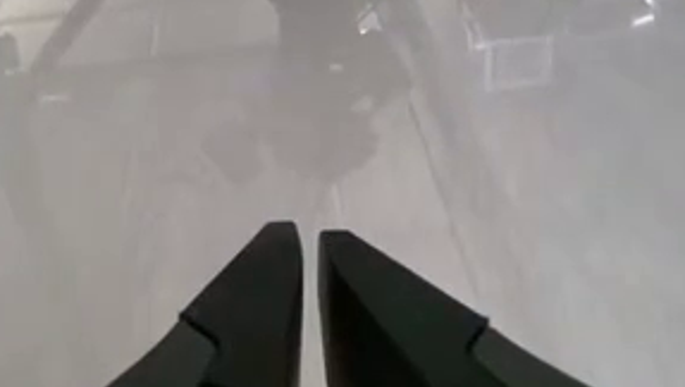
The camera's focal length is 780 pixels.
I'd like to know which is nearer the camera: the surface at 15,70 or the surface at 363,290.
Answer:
the surface at 363,290
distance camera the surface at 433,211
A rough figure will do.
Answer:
12 inches
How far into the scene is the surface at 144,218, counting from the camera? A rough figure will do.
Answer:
12 inches
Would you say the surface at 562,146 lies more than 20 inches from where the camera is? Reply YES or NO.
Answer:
NO
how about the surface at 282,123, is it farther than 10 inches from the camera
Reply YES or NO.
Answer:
YES
